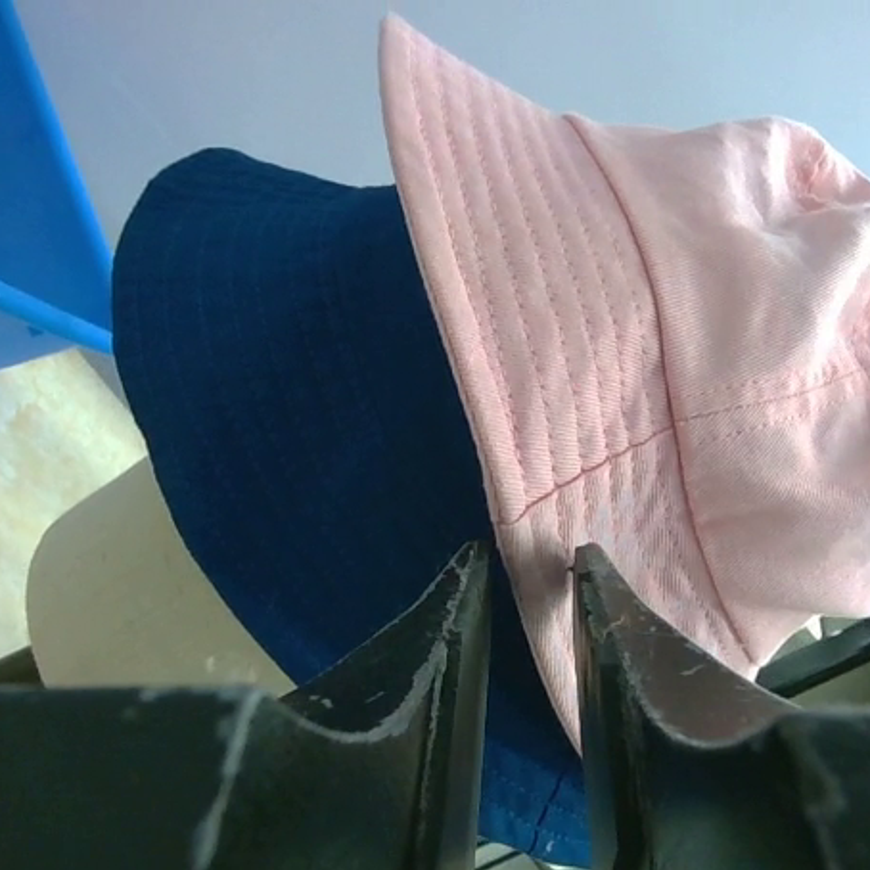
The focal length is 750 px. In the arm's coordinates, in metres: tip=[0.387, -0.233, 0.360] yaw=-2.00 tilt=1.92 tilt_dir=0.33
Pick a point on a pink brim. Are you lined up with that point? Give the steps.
Pink brim: pixel (556, 386)
Going straight down, the gripper lands at: (533, 557)
Offset right in the picture ≈ -0.028 m (measured in the arm's xy plane; from this camera angle, the point appears right of the landing spot)
Offset up in the picture ≈ 0.004 m
Picture right, in the arm's axes = (cos(yaw), sin(yaw)) = (cos(-2.00), sin(-2.00)) = (-0.416, -0.909)
Picture up, in the arm's axes = (-sin(yaw), cos(yaw)) = (0.909, -0.416)
Move = offset right × picture right + offset up × picture up = -0.028 × (-0.416, -0.909) + 0.004 × (0.909, -0.416) = (0.015, 0.024) m
Target = tip + move = (0.387, -0.233) + (0.015, 0.024) = (0.402, -0.209) m
Length of the move = √(0.015² + 0.024²) = 0.028 m
Lined up (within 0.02 m)? 0.028 ≥ 0.02, so no
